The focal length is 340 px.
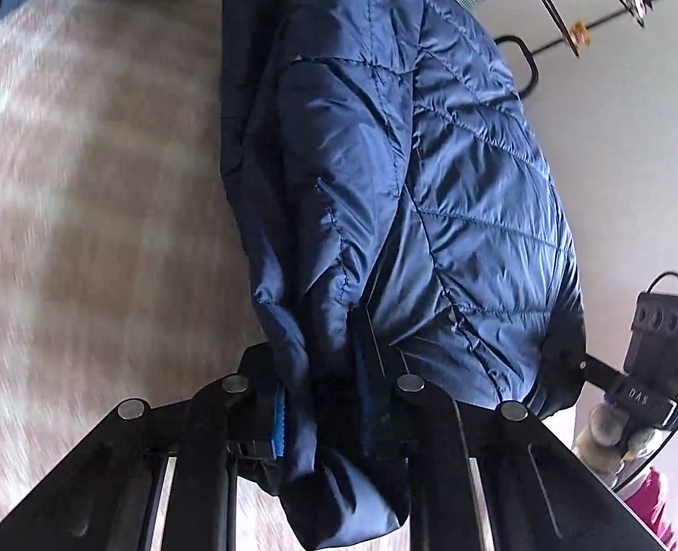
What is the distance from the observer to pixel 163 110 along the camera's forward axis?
138 mm

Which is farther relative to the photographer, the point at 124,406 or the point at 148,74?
the point at 148,74

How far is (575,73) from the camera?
107.2 centimetres

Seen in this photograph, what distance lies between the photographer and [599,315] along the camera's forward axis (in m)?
0.972

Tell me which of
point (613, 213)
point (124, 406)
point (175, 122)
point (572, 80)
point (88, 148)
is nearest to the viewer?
point (124, 406)

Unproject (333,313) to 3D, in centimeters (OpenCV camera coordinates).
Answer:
(-0.2, 1.2, 10.8)

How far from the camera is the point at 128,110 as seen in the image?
0.415 feet

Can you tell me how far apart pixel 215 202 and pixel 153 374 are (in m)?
0.085

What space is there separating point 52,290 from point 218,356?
0.257ft

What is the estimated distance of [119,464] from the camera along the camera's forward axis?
50 mm

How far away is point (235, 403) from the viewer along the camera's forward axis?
7.4 centimetres

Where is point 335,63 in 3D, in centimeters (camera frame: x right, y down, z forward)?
(0.0, -8.2, 11.6)

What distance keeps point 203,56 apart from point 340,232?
0.140m

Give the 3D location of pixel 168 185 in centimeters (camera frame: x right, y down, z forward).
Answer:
(-7.8, -3.9, 13.8)

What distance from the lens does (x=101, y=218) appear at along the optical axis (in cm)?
11.8

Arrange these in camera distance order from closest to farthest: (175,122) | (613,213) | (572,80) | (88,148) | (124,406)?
1. (124,406)
2. (88,148)
3. (175,122)
4. (613,213)
5. (572,80)

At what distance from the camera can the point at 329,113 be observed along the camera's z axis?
0.377 feet

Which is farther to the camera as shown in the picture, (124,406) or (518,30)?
(518,30)

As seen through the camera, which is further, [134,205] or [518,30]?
[518,30]

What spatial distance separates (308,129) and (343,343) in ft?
0.243

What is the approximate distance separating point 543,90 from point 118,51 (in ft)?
5.556

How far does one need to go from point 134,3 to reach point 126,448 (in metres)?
0.219

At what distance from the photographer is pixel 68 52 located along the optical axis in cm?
10.3
